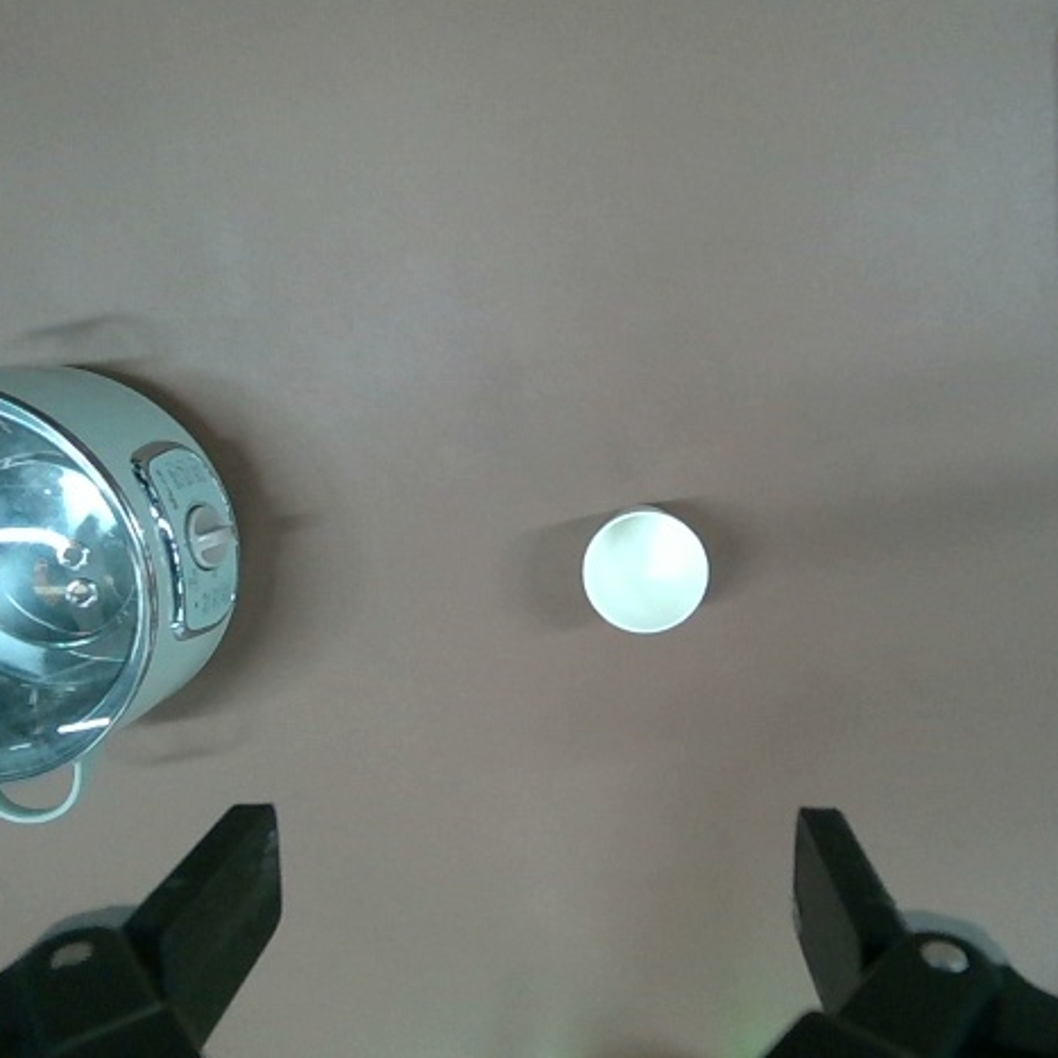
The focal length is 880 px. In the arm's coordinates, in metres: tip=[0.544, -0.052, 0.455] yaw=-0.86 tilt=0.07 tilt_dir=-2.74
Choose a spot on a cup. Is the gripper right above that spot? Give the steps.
Cup: at (646, 565)
Where the gripper would land: (590, 513)
Error right in the image ≈ 0.036 m
Error up in the image ≈ -0.021 m
Image right, in the arm's axes = (cos(yaw), sin(yaw)) = (cos(-0.86), sin(-0.86)) = (0.652, -0.758)
Image up, in the arm's axes = (-sin(yaw), cos(yaw)) = (0.758, 0.652)
Move = error right × image right + error up × image up = 0.036 × (0.652, -0.758) + (-0.021) × (0.758, 0.652) = (0.008, -0.041) m
New position = tip + move = (0.544, -0.052) + (0.008, -0.041) = (0.552, -0.093) m
Distance to move = √(0.008² + (-0.041)²) = 0.042 m
Lined up (within 0.02 m)? 0.042 ≥ 0.02, so no
